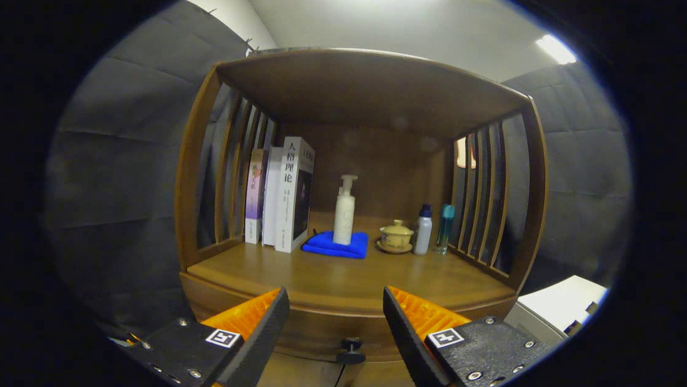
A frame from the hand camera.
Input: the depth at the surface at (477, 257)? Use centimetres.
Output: about 34.8 centimetres
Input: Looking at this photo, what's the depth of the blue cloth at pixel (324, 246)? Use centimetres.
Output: about 41.1 centimetres
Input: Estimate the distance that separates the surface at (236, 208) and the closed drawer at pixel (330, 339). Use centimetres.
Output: about 33.5 centimetres
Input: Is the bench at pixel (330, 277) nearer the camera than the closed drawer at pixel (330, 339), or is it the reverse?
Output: the closed drawer
